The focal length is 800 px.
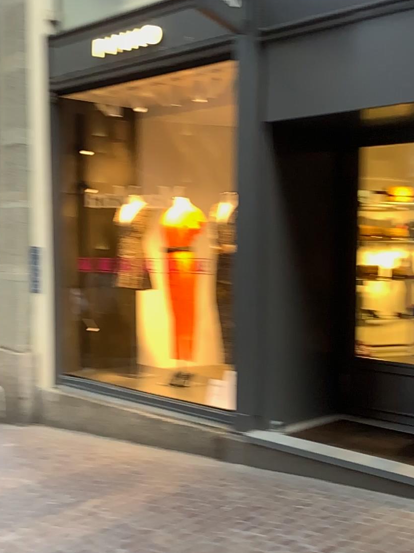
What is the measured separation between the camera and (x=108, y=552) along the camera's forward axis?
13.0 feet

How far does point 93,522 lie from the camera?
4.46m

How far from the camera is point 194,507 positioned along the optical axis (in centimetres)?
463

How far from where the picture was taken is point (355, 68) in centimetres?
497
